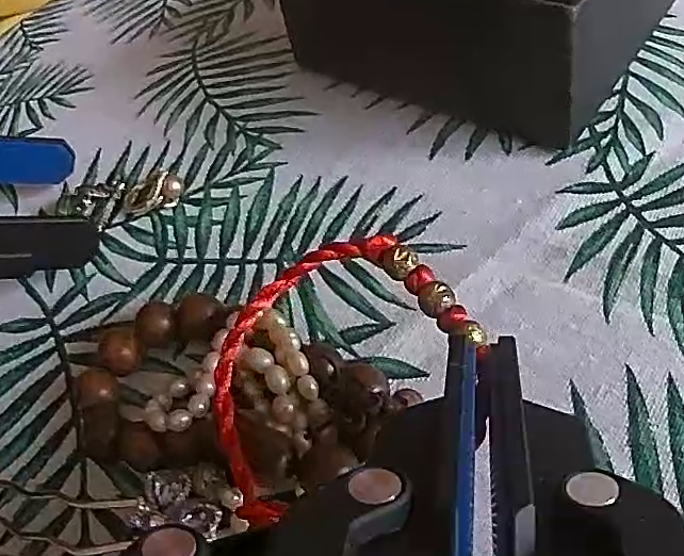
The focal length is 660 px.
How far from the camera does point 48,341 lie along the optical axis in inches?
8.02

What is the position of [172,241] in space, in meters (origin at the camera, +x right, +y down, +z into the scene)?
(-0.059, -0.011, 0.221)

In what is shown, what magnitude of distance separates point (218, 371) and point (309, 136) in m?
0.114

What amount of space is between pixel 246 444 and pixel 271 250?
0.241 feet

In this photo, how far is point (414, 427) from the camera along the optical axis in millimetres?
95

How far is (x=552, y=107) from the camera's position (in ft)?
0.641

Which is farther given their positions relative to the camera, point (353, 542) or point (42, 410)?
point (42, 410)

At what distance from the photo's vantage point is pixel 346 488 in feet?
0.271

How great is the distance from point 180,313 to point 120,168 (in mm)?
95

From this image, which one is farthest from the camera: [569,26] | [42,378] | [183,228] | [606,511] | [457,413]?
[183,228]

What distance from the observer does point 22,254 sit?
0.184 meters

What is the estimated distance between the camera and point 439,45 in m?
0.208

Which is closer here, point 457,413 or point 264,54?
point 457,413

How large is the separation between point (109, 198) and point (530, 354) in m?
0.166

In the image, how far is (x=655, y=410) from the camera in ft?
0.483

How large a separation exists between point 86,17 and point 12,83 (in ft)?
0.221

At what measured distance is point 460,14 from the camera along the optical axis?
0.630 ft

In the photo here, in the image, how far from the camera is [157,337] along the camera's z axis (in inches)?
7.33

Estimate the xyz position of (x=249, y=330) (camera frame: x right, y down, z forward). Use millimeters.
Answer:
(-23, 13, 163)

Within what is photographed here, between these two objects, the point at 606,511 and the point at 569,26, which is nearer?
the point at 606,511

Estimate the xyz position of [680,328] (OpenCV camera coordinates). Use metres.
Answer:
(0.089, 0.015, 0.159)

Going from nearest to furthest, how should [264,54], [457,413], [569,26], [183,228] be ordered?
[457,413]
[569,26]
[183,228]
[264,54]

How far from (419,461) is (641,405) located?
3.47 inches
